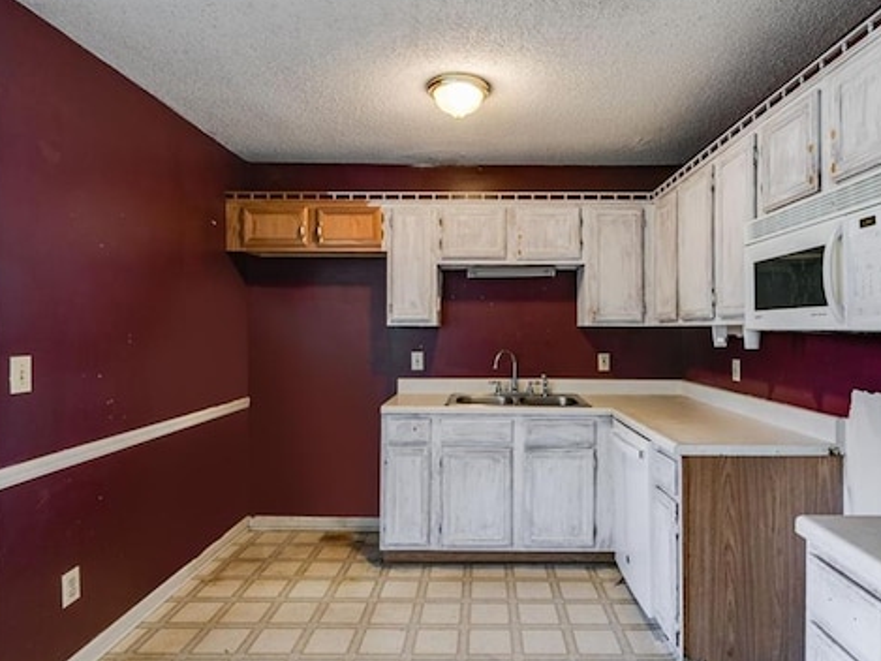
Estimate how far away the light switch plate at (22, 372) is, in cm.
207.8
